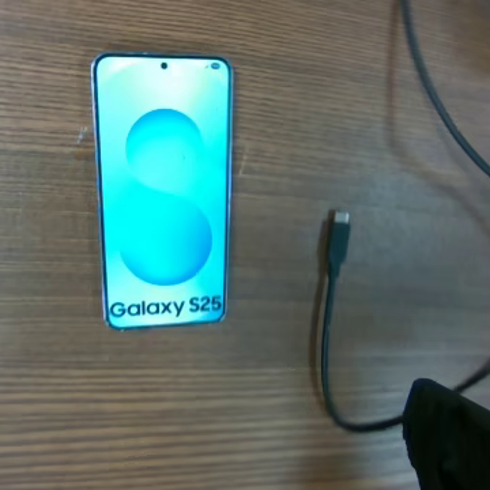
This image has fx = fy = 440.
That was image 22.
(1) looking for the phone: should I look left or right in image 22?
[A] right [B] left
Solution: [B] left
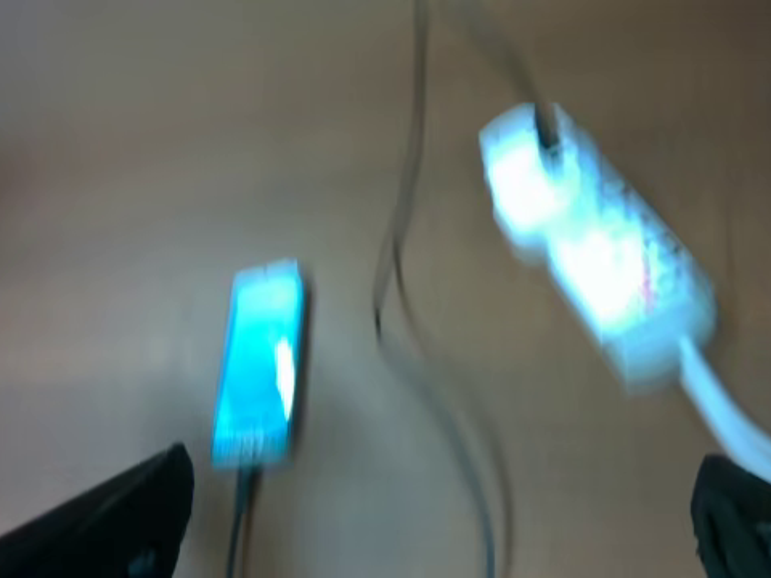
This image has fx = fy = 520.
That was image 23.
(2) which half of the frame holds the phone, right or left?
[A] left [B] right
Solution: [A] left
